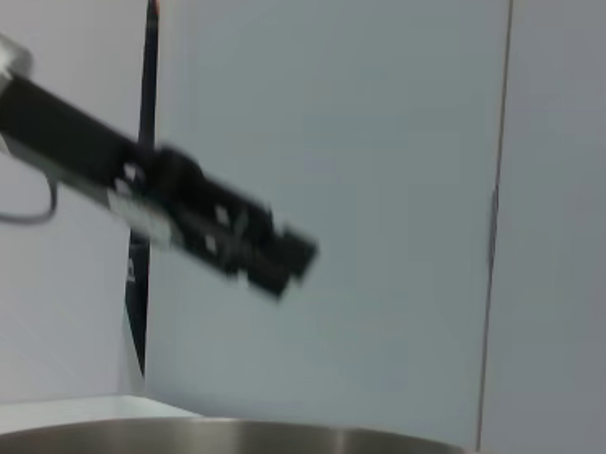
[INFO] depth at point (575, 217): 59.7 cm
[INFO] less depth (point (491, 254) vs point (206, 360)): Point (491, 254)
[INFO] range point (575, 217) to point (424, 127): 13.5 cm
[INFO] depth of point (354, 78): 73.4 cm
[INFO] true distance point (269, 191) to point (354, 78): 12.4 cm
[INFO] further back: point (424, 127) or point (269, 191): Point (269, 191)
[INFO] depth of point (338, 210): 74.5 cm
